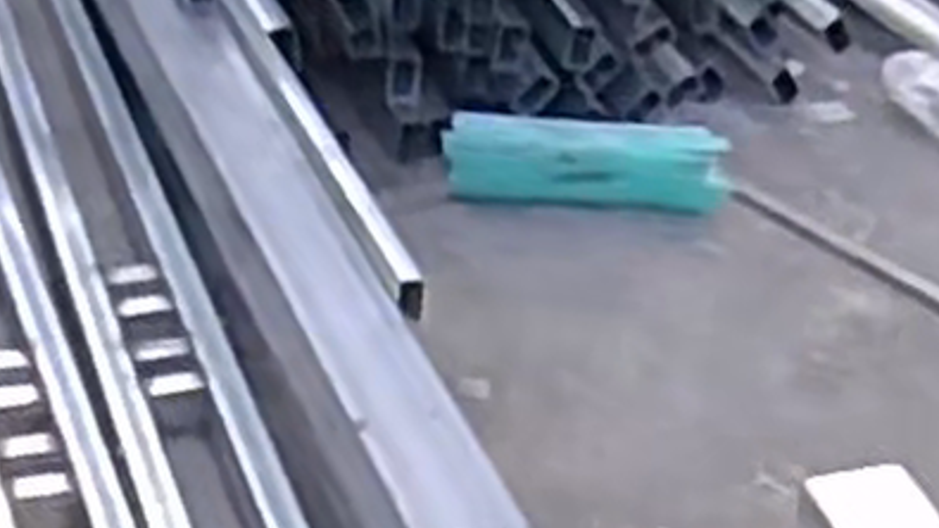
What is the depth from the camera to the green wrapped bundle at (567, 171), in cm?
178.4
